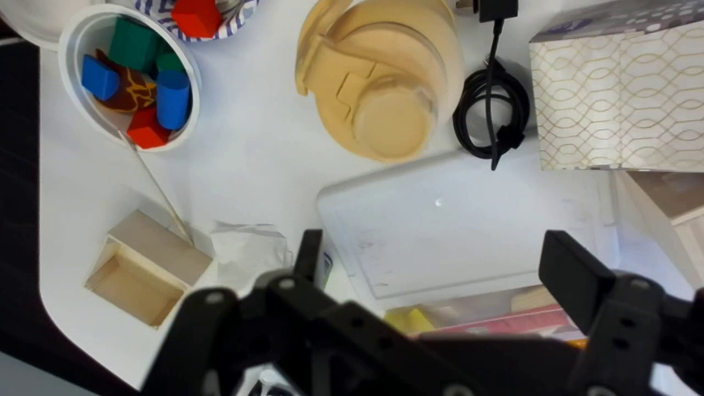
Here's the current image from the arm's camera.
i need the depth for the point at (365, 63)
20.6 cm
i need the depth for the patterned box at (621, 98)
28.7 cm
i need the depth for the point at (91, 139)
53.7 cm
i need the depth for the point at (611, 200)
45.4 cm
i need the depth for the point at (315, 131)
47.8 cm
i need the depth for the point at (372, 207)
51.1 cm
